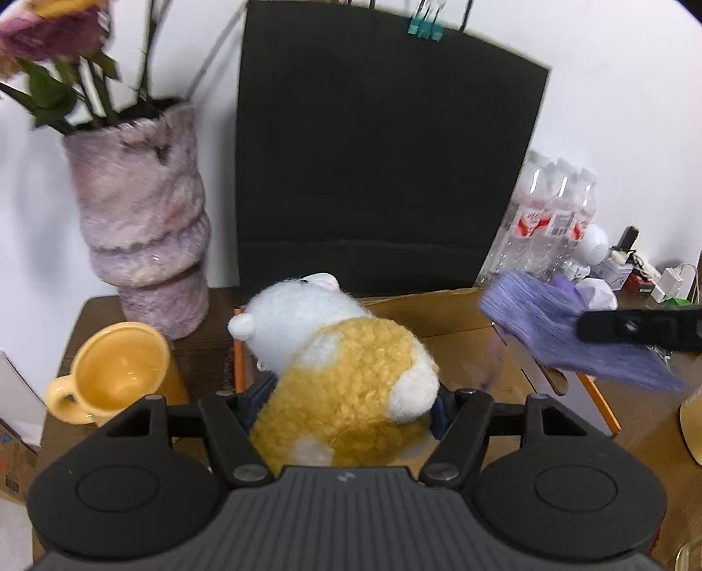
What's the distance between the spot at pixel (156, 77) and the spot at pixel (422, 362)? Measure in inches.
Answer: Measured point to point, the spot at pixel (156, 77) and the spot at pixel (422, 362) are 13.8in apart.
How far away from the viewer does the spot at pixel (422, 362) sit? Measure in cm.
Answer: From the lens, the spot at pixel (422, 362) is about 10.4cm away.
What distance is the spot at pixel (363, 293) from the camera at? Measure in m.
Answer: Looking through the camera, the spot at pixel (363, 293) is about 0.337m away.
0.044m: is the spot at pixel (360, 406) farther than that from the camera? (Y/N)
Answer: Y
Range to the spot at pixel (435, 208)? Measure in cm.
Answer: Looking through the camera, the spot at pixel (435, 208) is about 28.4cm away.
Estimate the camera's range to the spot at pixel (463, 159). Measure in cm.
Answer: The spot at pixel (463, 159) lies at roughly 25.4cm from the camera.
